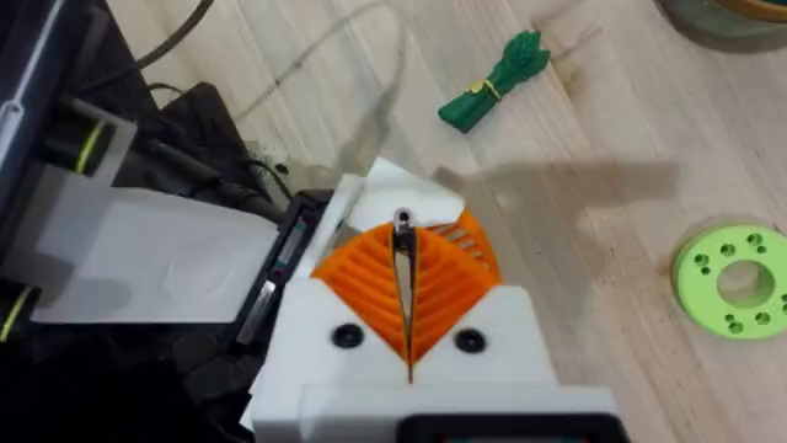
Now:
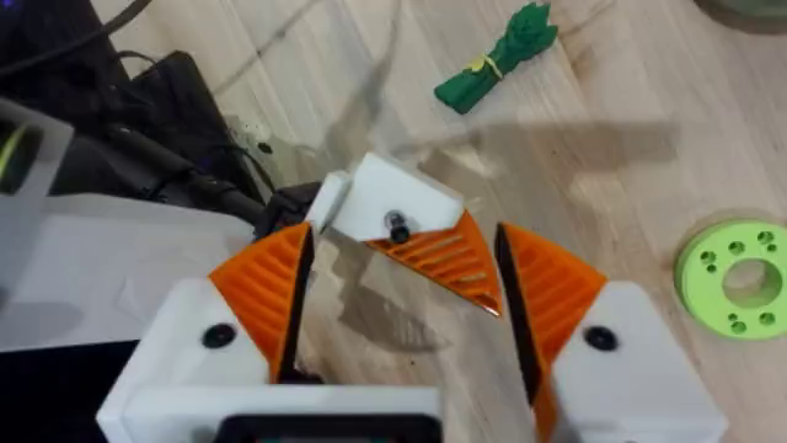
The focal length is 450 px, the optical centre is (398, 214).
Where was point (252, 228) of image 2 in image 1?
[276, 226]
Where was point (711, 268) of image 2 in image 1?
[705, 271]
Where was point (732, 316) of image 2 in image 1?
[729, 317]
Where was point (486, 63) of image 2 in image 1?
[485, 85]
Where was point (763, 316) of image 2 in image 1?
[758, 316]
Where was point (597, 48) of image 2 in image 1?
[586, 70]
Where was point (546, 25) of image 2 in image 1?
[539, 50]
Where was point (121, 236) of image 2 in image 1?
[169, 226]
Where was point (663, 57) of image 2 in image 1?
[648, 76]
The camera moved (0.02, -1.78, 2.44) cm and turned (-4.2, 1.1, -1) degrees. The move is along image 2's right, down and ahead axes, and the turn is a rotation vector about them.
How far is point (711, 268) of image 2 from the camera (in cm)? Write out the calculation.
Match in image 1: (705, 271)
Lens distortion: small
Corrected for the turn = (705, 271) rotated by (4.2, -1.1, 1) degrees = (690, 242)
Parallax in y = 242 − 268 = -26 px
Pixels from centre = 242 − 214 = 28 px
Depth = (focal length × move down − pixels from centre × move ahead) ÷ parallax = (450 × (-1.78) − 28 × 2.44) ÷ (-26) = (-801 − 68.32) ÷ (-26) = -869.32 ÷ (-26) = 33.4 cm
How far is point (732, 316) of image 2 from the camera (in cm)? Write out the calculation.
Match in image 1: (729, 317)
Lens distortion: small
Corrected for the turn = (729, 317) rotated by (4.2, -1.1, 1) degrees = (710, 287)
Parallax in y = 287 − 316 = -29 px
Pixels from centre = 287 − 214 = 73 px
Depth = (focal length × move down − pixels from centre × move ahead) ÷ parallax = (450 × (-1.78) − 73 × 2.44) ÷ (-29) = (-801 − 178.12) ÷ (-29) = -979.12 ÷ (-29) = 33.8 cm
